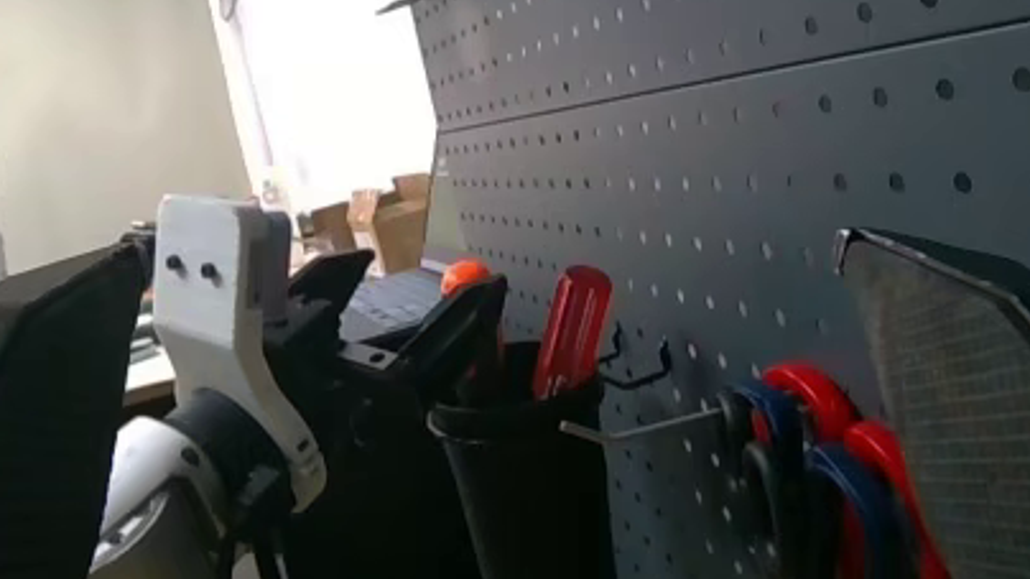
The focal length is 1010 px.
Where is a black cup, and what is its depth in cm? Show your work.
Pixel: (559, 542)
Edge pixels: (459, 494), (604, 485)
Size in the image = sqrt((604 - 459)**2 + (494 - 485)**2) = 145 px
Actual size ~ 6.2 cm
Depth = focal length * actual size / size in the image = 1010 * 6.2 / 145 = 43.2 cm
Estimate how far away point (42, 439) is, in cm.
7.6
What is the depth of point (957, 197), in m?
0.250
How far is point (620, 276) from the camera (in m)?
0.470
